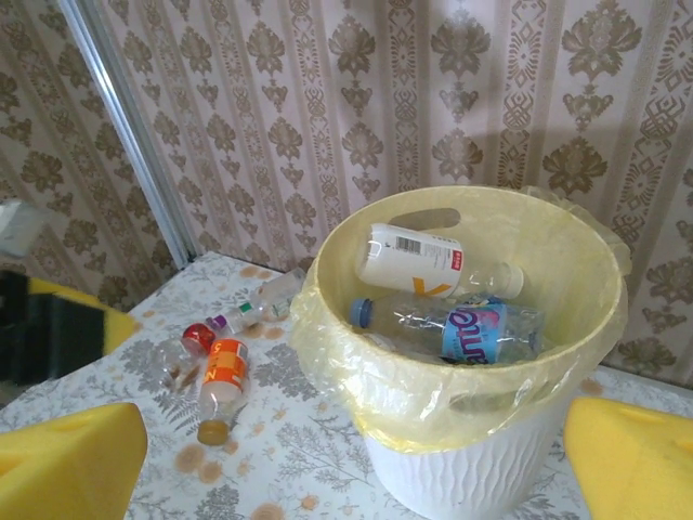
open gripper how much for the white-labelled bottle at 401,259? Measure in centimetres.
6.3 cm
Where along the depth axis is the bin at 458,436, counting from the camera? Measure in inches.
12.5 in
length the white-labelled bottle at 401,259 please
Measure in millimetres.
191 mm
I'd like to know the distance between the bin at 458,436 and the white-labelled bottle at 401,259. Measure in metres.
0.174 m
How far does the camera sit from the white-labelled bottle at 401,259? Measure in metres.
0.425 m
